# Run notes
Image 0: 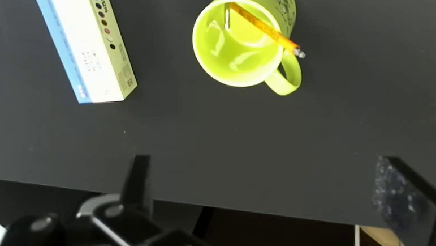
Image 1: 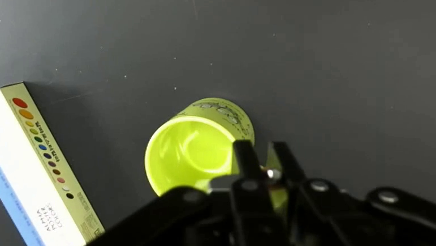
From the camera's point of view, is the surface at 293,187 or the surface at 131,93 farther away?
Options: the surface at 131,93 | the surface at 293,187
the surface at 131,93
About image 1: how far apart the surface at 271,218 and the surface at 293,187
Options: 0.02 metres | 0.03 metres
0.03 metres
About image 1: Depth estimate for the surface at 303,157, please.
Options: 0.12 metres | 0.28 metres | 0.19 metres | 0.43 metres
0.43 metres
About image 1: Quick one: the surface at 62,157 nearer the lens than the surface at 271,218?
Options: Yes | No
No
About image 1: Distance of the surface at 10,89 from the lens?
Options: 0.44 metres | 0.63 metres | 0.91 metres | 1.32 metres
0.44 metres
